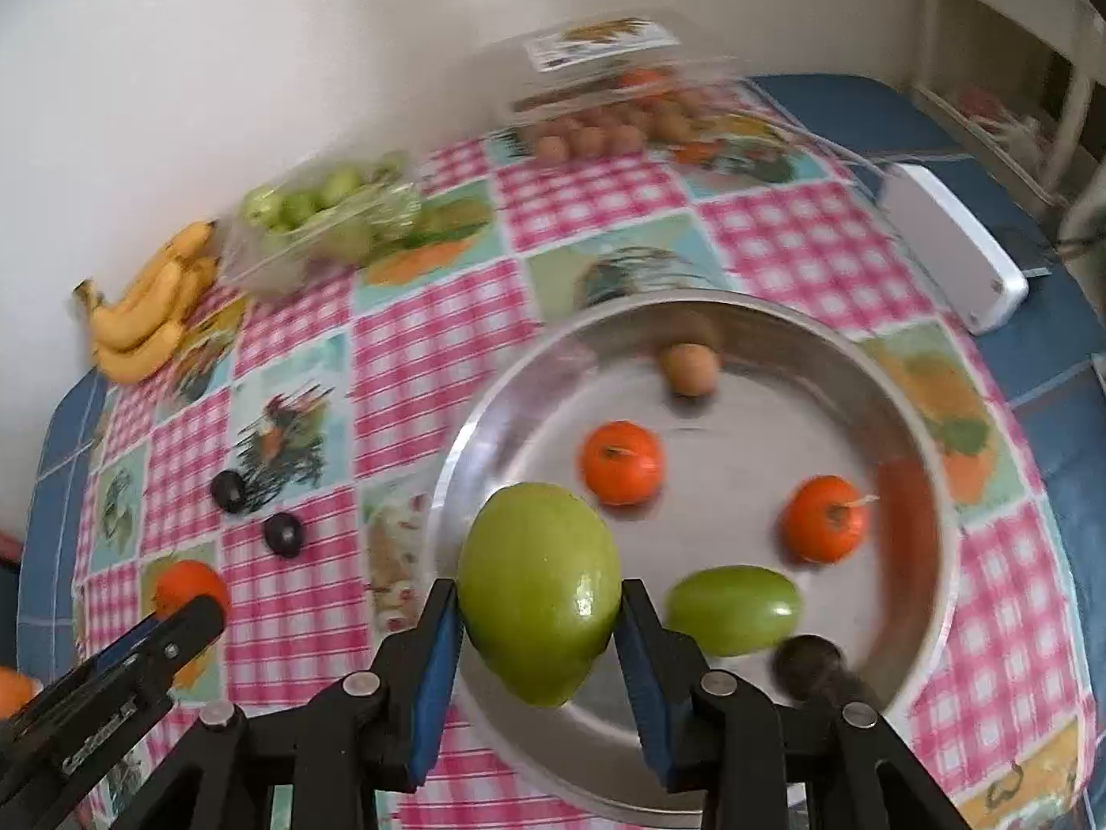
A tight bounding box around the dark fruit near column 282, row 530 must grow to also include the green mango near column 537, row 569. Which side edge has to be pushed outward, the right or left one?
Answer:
right
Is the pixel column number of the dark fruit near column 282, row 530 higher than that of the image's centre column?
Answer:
no
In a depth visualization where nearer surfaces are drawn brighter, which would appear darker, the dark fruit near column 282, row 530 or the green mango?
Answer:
the dark fruit
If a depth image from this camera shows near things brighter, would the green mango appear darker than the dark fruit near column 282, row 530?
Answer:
no
